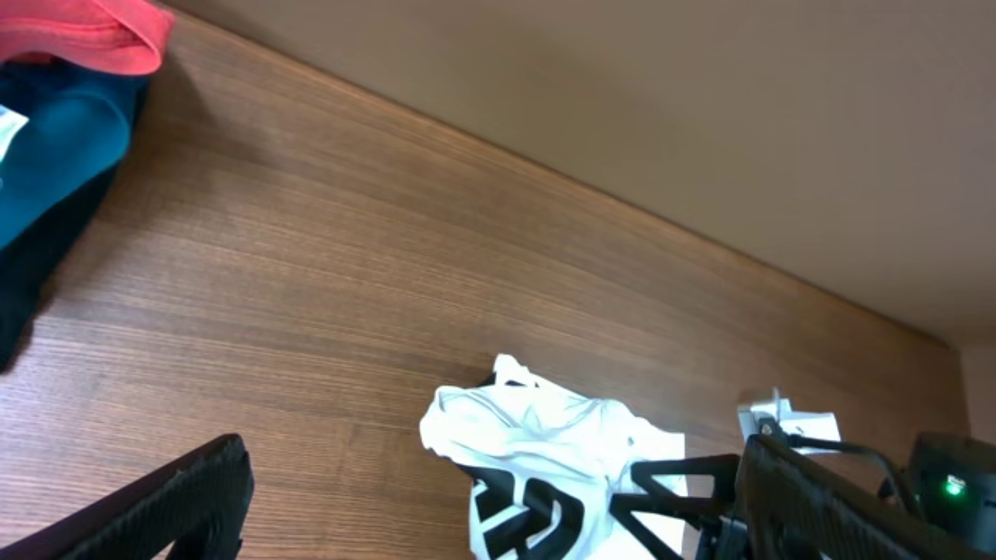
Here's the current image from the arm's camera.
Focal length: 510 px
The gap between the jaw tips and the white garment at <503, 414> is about 31 cm.
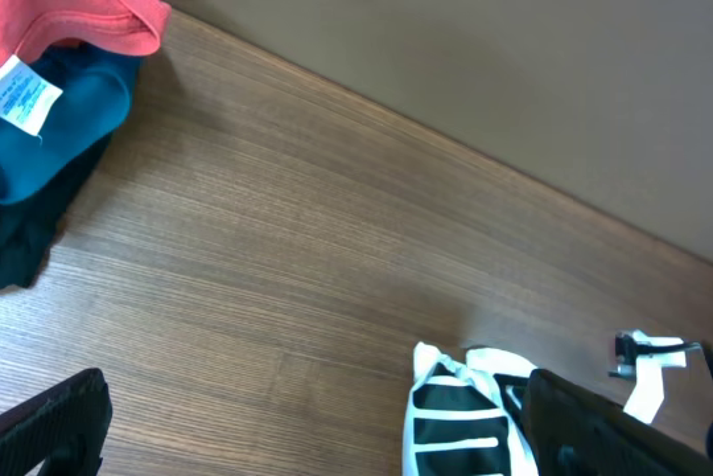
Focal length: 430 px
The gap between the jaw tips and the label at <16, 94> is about 26 cm.
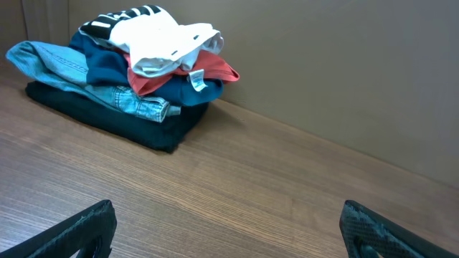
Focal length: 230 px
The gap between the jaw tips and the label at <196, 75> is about 35 cm.
